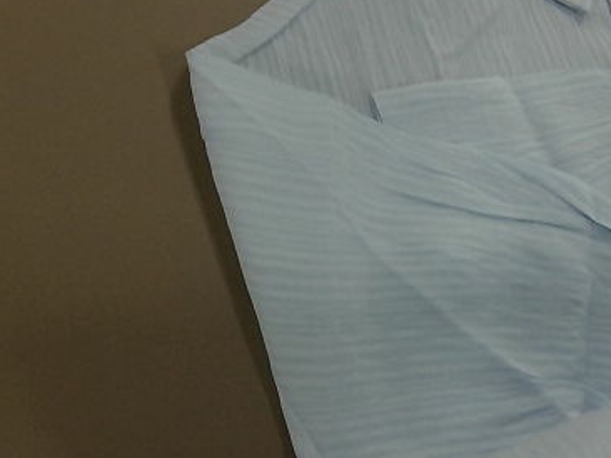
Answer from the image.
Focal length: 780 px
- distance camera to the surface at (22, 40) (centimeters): 36.2
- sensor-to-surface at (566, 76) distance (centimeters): 41.5
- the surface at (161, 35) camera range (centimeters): 37.6
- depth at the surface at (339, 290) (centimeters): 35.6
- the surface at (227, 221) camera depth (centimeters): 35.6
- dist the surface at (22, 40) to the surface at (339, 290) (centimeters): 18.5
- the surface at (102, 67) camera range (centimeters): 36.6
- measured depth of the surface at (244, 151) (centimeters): 36.6
